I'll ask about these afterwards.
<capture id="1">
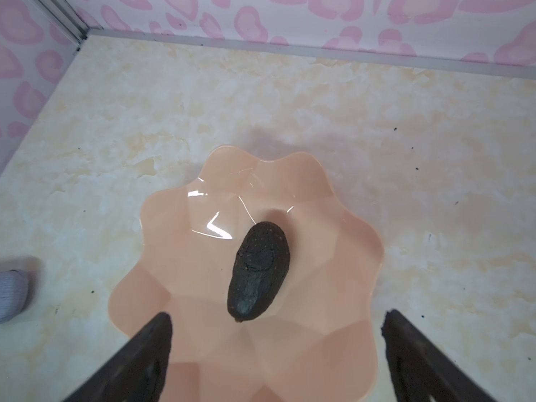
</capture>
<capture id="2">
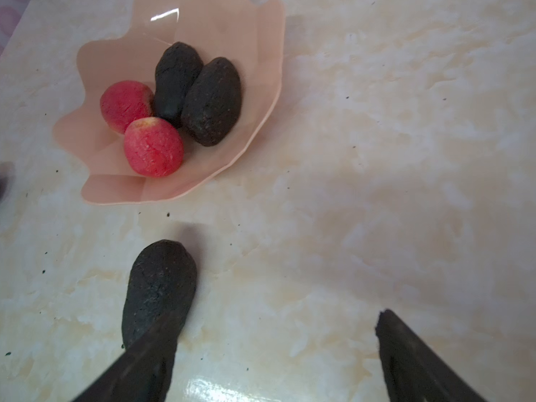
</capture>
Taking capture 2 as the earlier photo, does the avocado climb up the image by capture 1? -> no
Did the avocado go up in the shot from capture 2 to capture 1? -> no
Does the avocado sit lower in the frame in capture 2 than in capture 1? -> no
